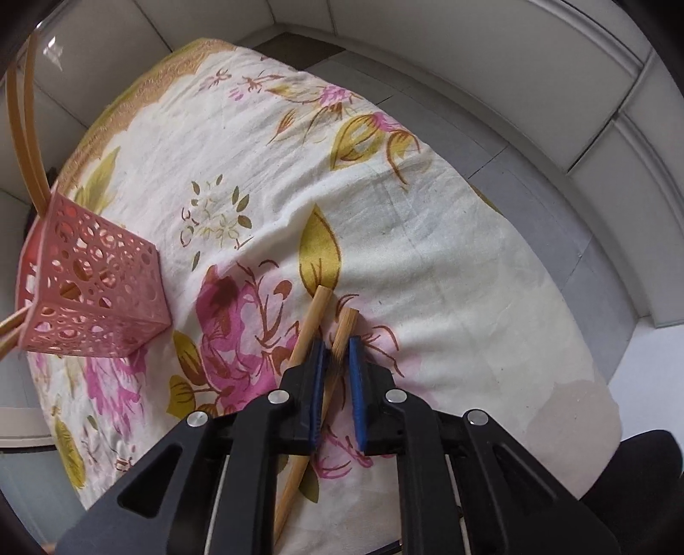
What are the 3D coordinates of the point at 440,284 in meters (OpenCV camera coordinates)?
(0.051, 0.001, 0.124)

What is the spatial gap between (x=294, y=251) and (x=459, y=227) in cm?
9.0

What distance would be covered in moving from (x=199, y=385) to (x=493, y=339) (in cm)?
16.8

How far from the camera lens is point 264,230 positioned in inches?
5.72

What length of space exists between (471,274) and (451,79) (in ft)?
1.863

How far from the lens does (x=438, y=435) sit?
61 millimetres

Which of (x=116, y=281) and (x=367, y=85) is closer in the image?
(x=116, y=281)

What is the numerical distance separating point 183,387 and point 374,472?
0.126 m

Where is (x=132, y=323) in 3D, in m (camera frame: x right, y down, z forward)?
(-0.121, 0.024, 0.120)

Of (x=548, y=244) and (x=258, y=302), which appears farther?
(x=548, y=244)

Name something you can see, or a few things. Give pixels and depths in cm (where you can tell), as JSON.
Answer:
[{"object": "chopstick", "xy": [345, 322], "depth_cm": 12.7}, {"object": "cloth", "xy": [428, 214], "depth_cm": 13.4}, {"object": "basket", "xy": [94, 299]}]

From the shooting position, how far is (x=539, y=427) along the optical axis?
96 millimetres

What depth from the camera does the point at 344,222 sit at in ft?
0.460

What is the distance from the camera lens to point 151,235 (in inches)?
6.73

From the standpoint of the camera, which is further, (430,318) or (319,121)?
(319,121)

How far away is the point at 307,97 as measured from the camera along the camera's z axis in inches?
6.78

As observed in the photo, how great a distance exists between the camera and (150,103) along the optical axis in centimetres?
23.1

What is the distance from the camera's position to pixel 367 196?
140mm
